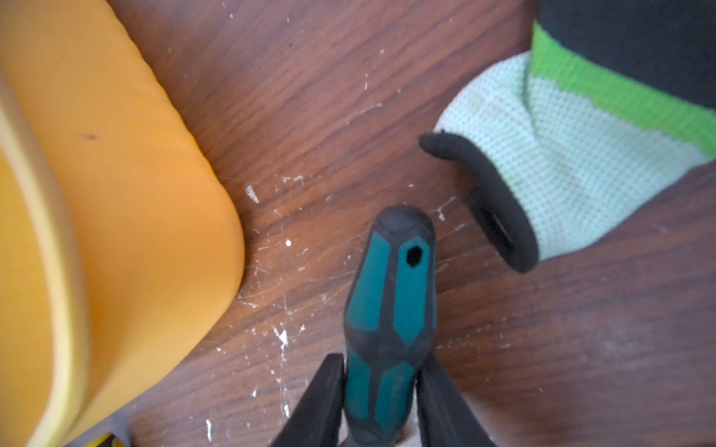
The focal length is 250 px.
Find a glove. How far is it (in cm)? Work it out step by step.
Location: (583, 123)
Edge pixels: (534, 27), (654, 195)
Size in the image = √((654 - 534)² + (195 - 27)²) = 206 px
Actual size ≈ 5.1 cm
Distance = focal length · actual size / size in the image = 250 · 5.1 / 206 = 6.2 cm
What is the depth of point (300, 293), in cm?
11.7
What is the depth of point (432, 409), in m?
0.070
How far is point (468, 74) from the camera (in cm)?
8.4
